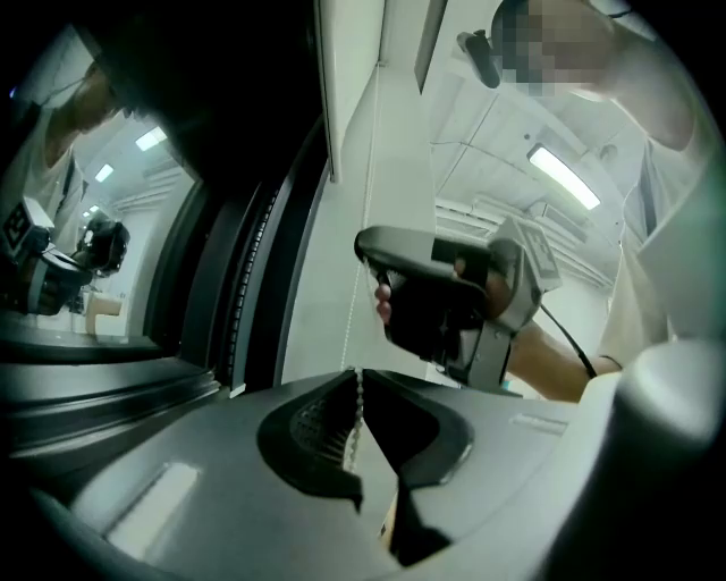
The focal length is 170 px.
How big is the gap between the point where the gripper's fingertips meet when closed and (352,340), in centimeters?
15.1

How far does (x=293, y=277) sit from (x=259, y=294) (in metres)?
0.057

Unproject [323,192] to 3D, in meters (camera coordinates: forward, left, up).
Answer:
(0.308, 0.073, 0.192)

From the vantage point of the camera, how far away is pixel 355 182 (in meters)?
0.317

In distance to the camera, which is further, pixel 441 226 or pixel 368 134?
pixel 441 226

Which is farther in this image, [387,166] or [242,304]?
[387,166]

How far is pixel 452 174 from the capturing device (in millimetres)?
1542

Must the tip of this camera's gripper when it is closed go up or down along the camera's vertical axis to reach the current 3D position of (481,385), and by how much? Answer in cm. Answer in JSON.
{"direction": "down", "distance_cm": 2.0}

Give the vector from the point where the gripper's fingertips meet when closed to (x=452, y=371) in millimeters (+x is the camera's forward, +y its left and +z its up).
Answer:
(17, -69, -17)

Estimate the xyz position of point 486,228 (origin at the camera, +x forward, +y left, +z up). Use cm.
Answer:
(178.9, -155.7, 75.4)

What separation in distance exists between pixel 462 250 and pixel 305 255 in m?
0.240

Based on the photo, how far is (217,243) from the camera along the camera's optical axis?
18.8 cm

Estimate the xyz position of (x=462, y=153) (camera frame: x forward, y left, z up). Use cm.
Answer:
(127.3, -99.4, 133.0)

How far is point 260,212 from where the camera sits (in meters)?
0.211

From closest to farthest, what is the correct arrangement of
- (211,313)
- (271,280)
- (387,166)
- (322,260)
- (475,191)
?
1. (211,313)
2. (271,280)
3. (322,260)
4. (387,166)
5. (475,191)

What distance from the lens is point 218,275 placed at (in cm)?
18.2

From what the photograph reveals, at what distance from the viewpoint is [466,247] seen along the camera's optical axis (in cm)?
11.3

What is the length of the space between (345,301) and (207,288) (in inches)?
7.76

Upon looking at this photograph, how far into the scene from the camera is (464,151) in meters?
1.243

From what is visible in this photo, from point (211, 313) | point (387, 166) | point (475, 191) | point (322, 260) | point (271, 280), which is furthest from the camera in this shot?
point (475, 191)

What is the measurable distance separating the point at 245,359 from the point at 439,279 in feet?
0.818

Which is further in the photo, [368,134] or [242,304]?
[368,134]

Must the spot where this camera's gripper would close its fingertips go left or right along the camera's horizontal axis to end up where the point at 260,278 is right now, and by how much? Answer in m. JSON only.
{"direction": "left", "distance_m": 0.146}

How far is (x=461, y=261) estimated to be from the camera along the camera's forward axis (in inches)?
4.47

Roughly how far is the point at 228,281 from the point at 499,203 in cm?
263.6

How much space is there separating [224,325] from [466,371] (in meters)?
0.261

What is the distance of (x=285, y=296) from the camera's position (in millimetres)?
232
